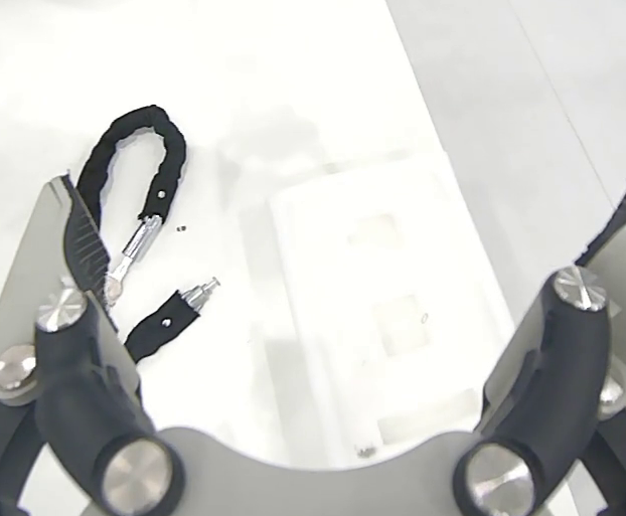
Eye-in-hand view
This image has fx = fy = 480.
**Find the depth of the spot at <147, 69>. (Unit: cm)**
~54.8 cm

**Let me know the depth of the spot at <537, 119>. (Unit: cm)**
~122.4 cm

**Say which is nearer to the lens: the spot at <490, 190> or the spot at <158, 227>.**
the spot at <158, 227>

**For this image, determine the depth of the spot at <328, 209>. (Unit: cm)**
~49.7 cm

**Length of the straight line joining the spot at <147, 69> and the spot at <159, 358>? (Unit: cm)**
~32.4 cm

**The spot at <159, 358> closer than 100 cm to the lens?**
yes

**Find the depth of the spot at <527, 287>. (Unit: cm)**
~114.1 cm

